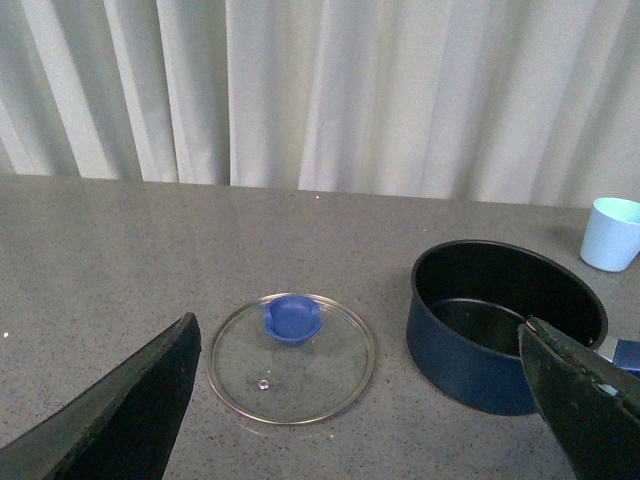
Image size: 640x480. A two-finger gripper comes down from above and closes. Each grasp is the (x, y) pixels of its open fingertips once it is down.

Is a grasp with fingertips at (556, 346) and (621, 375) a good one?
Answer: Yes

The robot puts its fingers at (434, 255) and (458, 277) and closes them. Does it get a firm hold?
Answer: Yes

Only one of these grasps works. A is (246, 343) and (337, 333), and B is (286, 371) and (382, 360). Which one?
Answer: A

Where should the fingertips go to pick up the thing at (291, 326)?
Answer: [[254, 341], [331, 338]]

